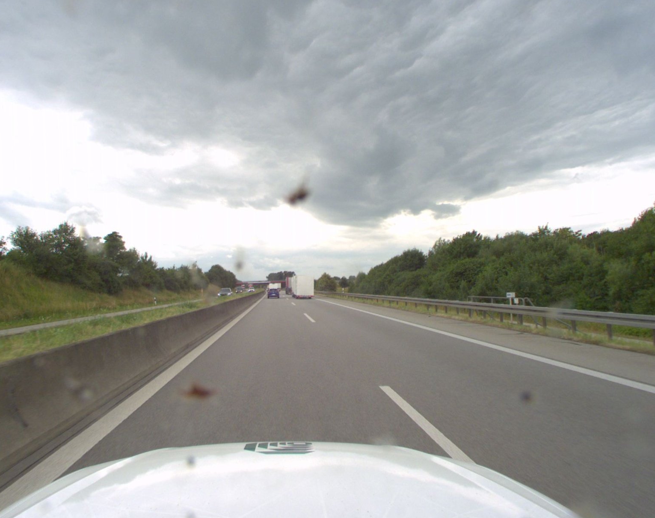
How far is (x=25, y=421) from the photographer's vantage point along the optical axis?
3.54 meters

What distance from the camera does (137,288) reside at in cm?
6297

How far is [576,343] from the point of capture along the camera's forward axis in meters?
11.3

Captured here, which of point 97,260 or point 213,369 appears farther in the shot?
point 97,260

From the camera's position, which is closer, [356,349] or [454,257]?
[356,349]

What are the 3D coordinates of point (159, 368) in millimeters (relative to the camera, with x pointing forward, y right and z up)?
(7404, -3209, -2057)

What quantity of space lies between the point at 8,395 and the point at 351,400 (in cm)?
389

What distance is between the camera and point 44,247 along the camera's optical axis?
3796 centimetres

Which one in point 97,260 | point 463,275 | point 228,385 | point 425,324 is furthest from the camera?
point 463,275

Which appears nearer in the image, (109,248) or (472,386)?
(472,386)

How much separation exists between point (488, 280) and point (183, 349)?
44.9 m

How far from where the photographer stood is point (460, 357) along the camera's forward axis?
8.92m

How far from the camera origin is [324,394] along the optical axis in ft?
18.9

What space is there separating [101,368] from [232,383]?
194cm

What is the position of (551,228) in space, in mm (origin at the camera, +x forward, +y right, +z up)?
(60086, 29080, 3734)

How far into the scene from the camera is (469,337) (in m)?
12.2

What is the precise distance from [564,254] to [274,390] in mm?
54912

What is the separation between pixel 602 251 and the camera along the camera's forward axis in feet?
165

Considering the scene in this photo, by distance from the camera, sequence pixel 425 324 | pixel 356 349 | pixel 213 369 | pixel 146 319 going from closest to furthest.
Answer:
pixel 213 369, pixel 146 319, pixel 356 349, pixel 425 324

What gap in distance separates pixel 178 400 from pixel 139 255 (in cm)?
6645

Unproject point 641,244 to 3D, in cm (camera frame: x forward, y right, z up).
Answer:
(3487, 2315, 92)

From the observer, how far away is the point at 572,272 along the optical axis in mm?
44926

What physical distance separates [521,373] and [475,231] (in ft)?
256
